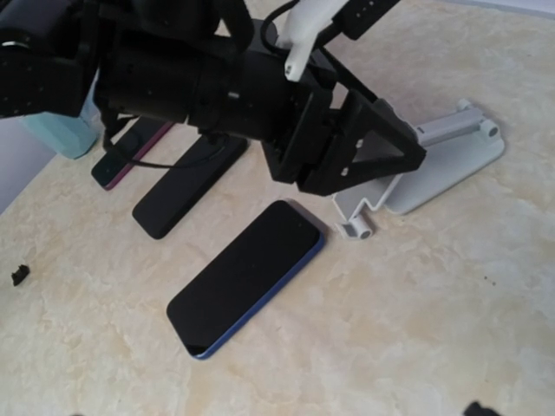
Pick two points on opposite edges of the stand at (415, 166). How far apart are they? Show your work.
Actual size: about 14.3 cm
Opposite edges: (340, 213), (493, 120)
Size in pixels = sqrt((493 - 340)^2 + (213 - 120)^2) = 179 px
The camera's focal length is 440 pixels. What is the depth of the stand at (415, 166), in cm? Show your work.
Distance from the camera = focal length * actual size / size in pixels = 440 * 14.3 / 179 = 35.2 cm
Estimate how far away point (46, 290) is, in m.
0.496
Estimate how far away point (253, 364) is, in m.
0.323
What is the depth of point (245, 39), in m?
0.226
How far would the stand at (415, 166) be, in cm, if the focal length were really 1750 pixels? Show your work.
Distance from the camera = focal length * actual size / size in pixels = 1750 * 14.3 / 179 = 139.8 cm
